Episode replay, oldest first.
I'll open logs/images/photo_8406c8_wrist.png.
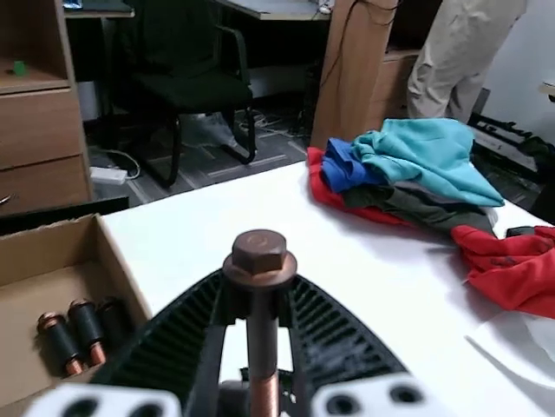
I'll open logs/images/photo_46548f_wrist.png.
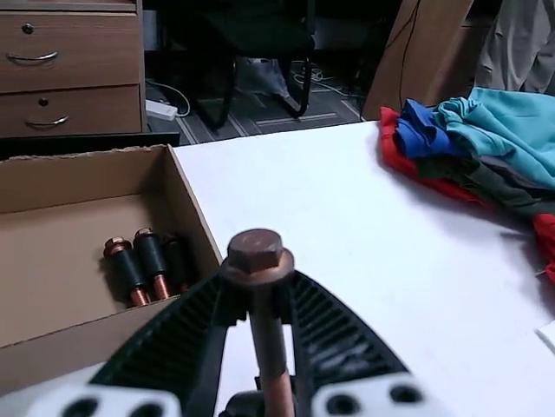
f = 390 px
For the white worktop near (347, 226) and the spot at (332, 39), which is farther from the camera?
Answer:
spot at (332, 39)
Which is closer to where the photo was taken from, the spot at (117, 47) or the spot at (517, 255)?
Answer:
spot at (517, 255)
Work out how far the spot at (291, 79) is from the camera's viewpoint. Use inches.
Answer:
91.6
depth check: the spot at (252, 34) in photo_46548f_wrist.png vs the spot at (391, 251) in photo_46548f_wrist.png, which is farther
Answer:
spot at (252, 34) in photo_46548f_wrist.png
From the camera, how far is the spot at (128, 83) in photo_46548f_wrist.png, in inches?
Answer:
45.4
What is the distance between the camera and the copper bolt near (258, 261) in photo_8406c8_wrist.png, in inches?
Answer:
4.8
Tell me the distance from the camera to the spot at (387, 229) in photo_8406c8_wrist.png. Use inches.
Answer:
18.9
